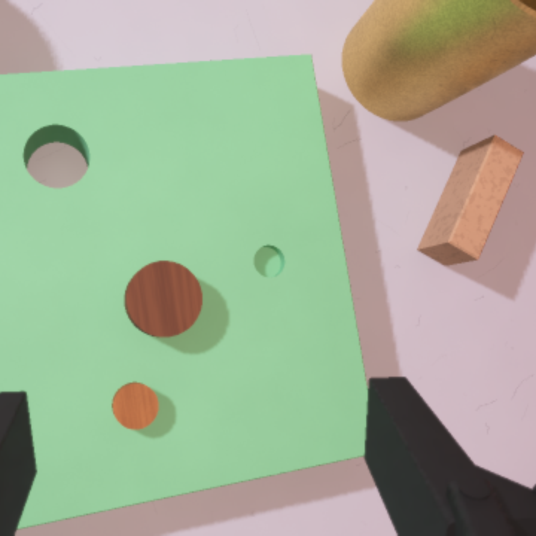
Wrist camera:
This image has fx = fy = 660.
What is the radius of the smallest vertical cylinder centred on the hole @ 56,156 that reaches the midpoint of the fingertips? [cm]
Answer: 9 cm
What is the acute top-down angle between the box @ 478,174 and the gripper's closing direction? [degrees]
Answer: 61 deg
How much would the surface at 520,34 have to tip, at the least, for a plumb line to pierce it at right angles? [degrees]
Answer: 89 deg
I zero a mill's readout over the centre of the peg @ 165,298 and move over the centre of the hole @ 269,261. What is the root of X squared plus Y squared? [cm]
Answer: 5 cm
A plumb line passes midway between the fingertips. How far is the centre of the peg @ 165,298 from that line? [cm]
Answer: 3 cm
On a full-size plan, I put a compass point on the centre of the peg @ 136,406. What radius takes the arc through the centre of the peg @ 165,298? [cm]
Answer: 4 cm
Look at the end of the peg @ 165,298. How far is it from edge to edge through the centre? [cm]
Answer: 3 cm
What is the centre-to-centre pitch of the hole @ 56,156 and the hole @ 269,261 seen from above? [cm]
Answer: 9 cm
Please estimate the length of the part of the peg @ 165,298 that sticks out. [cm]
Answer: 1 cm
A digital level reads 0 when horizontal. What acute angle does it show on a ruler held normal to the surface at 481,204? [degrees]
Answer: 90 deg
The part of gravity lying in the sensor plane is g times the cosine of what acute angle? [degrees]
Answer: 72 deg
